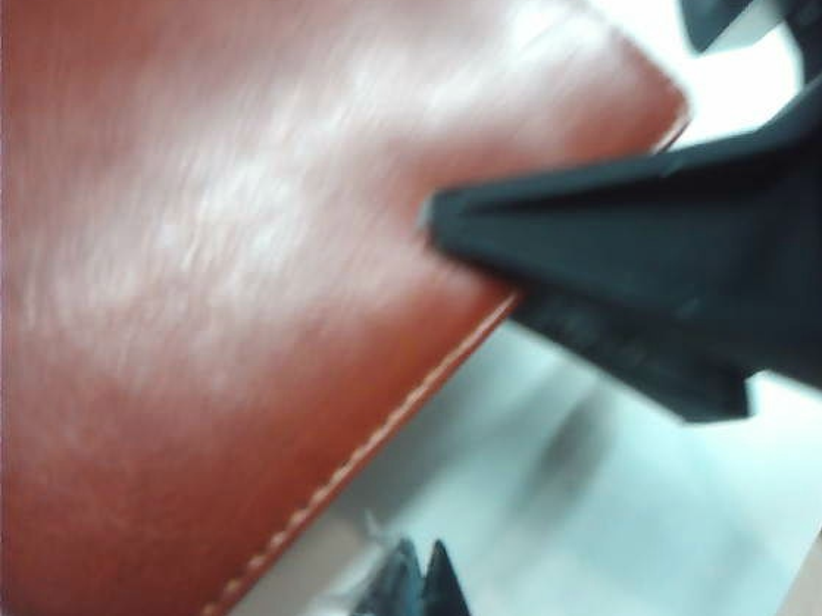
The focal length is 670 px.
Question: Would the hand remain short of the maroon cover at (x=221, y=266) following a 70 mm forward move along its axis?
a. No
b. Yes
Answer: a.

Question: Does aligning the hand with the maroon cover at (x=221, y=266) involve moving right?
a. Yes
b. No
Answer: b.

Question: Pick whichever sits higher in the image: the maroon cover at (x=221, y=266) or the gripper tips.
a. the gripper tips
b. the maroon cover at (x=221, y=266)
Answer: b.

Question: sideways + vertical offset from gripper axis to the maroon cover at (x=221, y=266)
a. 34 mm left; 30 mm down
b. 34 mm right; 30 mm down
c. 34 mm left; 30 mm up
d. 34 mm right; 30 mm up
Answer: c.

